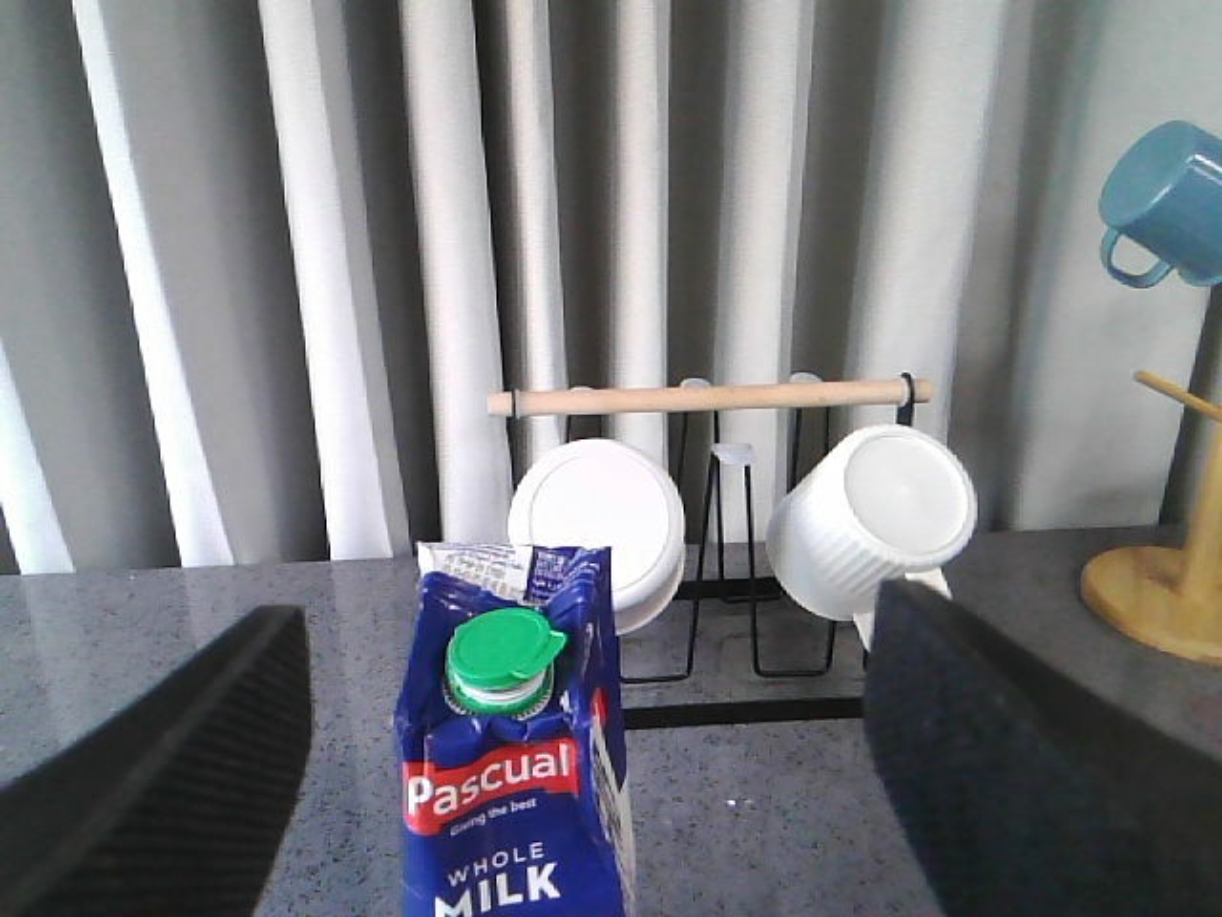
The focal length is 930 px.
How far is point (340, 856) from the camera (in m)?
0.447
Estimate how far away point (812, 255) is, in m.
0.651
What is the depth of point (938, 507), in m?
0.463
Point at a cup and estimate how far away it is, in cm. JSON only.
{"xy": [1159, 201], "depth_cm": 51.6}
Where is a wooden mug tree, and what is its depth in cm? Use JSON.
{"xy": [1159, 593], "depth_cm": 62.3}
